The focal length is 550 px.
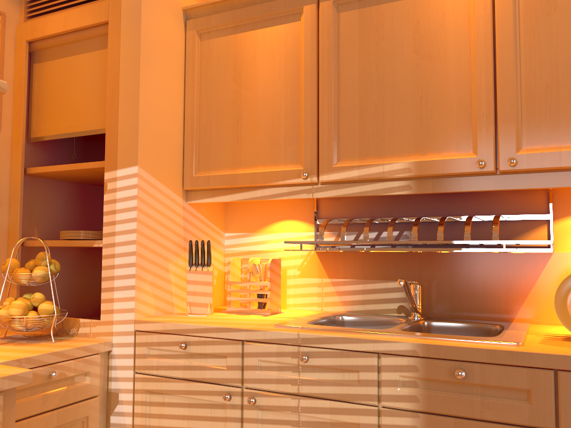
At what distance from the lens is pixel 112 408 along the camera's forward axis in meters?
1.98

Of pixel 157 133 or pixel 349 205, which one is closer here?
pixel 157 133

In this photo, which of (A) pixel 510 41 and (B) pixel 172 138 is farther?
(B) pixel 172 138

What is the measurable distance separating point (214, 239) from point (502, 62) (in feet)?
4.45

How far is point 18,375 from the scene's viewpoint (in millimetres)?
1452

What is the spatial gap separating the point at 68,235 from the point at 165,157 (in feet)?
1.69

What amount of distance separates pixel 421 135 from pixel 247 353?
0.91 metres

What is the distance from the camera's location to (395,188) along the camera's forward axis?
73.9 inches

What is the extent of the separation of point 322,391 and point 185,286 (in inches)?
32.9

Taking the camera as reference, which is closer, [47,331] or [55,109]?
[47,331]

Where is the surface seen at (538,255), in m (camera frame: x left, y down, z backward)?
(-0.89, 0.15, -1.94)

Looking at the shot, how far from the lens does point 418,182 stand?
1.84m

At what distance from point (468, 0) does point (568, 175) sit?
2.11ft

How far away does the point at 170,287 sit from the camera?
7.07 feet

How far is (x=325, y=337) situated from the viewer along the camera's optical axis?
1.64m

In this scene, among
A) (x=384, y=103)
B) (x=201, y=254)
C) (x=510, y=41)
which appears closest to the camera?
(x=510, y=41)

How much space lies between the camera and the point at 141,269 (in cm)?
200

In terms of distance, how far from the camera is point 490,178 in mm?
1745

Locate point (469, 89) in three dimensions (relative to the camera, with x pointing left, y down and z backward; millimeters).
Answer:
(-591, -400, -1768)

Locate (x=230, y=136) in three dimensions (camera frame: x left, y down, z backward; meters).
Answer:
(0.22, -0.31, -2.16)

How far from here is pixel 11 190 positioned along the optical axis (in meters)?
2.30

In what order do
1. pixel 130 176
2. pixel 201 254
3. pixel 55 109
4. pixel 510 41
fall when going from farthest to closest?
pixel 55 109, pixel 201 254, pixel 130 176, pixel 510 41

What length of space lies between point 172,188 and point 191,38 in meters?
0.63
